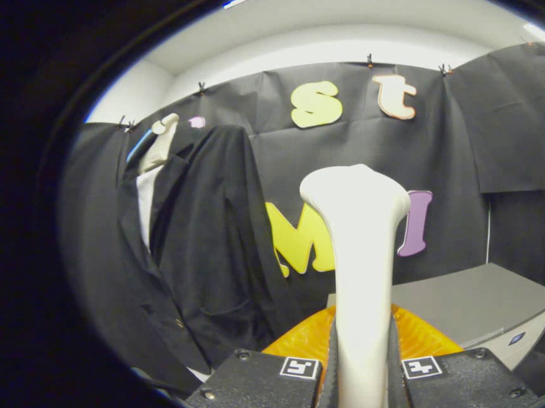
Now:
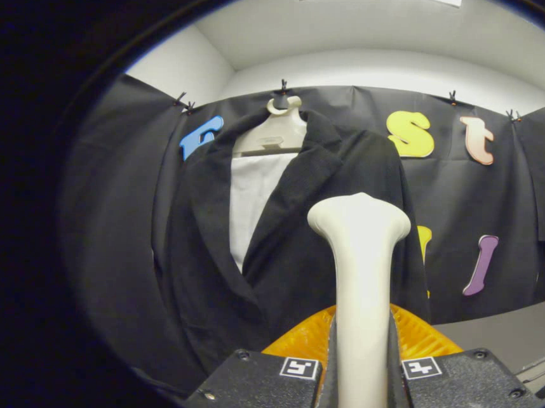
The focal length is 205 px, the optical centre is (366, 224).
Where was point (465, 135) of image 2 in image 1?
[379, 94]
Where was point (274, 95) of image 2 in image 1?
[194, 98]
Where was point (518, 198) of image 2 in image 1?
[452, 151]
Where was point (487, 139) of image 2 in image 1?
[408, 94]
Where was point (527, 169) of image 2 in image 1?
[462, 119]
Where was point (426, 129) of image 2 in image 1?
[334, 95]
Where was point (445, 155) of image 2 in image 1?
[357, 117]
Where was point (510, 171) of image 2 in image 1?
[441, 123]
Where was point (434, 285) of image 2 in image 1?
hidden
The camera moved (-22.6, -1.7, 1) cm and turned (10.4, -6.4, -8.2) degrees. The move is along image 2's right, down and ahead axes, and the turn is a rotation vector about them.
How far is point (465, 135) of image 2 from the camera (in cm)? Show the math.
Match in image 1: (379, 94)
Lens distortion: too large to triangulate
Depth ≈ 74.1 cm
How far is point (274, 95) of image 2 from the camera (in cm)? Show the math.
Match in image 1: (194, 98)
Lens distortion: too large to triangulate
Depth ≈ 68.5 cm
